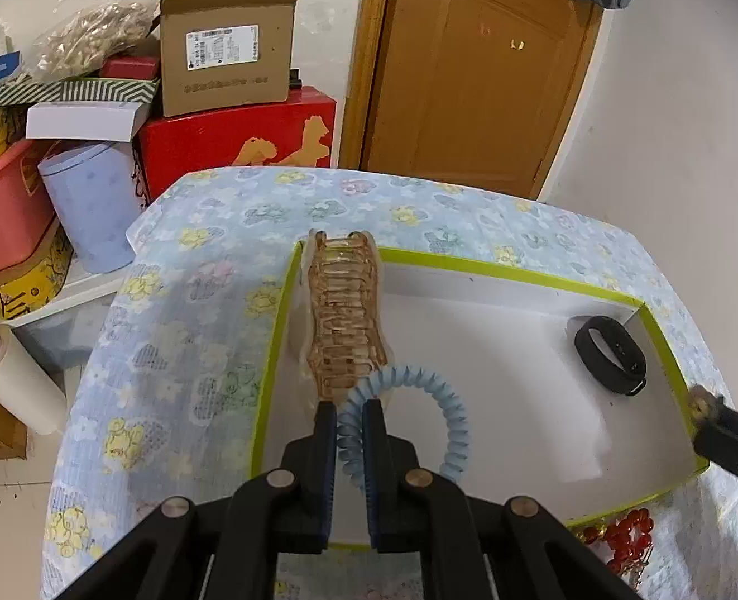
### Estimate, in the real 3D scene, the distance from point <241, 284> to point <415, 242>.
Around 135 millimeters

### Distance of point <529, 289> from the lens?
Around 218 millimeters

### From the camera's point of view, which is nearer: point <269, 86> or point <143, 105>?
Point <143, 105>

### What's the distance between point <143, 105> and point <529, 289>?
Around 612 millimeters

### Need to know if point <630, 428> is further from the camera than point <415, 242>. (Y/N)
N

